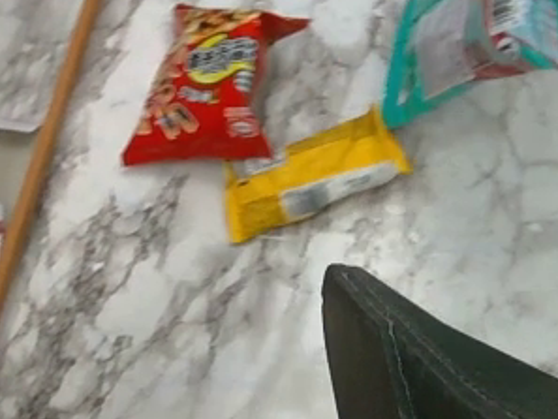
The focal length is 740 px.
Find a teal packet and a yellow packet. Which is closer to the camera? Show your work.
Teal packet: at (483, 17), depth ≈ 33.8 cm
Yellow packet: at (350, 158), depth ≈ 47.4 cm
Depths: 33.8 < 47.4
Answer: teal packet
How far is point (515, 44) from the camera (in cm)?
32.5
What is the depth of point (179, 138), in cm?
50.0
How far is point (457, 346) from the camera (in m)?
0.099
